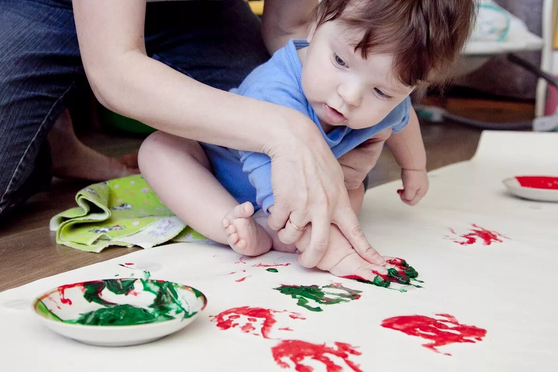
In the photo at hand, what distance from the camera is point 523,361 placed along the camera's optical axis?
0.66 m

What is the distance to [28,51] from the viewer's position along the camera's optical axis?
3.85 feet

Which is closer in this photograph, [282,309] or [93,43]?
[282,309]

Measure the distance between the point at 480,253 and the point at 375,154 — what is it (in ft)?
0.73

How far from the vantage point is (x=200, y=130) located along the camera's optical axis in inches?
36.0

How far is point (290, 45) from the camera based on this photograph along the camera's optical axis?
102cm

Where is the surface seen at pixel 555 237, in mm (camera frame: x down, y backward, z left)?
(86, -1142, -462)

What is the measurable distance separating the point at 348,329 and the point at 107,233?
0.48m

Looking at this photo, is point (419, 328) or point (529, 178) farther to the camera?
point (529, 178)

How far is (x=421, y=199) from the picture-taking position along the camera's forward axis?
1390 mm

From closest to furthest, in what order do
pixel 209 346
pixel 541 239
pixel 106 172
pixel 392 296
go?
pixel 209 346 < pixel 392 296 < pixel 541 239 < pixel 106 172

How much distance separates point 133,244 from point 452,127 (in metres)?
2.11

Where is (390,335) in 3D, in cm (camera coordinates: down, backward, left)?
(16, -71, -12)

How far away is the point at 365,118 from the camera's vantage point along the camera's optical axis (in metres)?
0.93

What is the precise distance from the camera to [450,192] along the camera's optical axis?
150 centimetres

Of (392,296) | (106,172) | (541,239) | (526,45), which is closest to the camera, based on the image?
(392,296)

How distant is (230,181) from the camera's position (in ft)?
3.61

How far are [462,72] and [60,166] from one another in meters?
1.46

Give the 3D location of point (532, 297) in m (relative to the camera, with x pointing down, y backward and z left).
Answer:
(0.14, -0.85, -0.31)

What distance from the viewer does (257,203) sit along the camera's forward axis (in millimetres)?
1051

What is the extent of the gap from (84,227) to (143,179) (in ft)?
0.59

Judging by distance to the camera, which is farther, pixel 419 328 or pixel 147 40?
pixel 147 40

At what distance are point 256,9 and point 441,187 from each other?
1.23 m
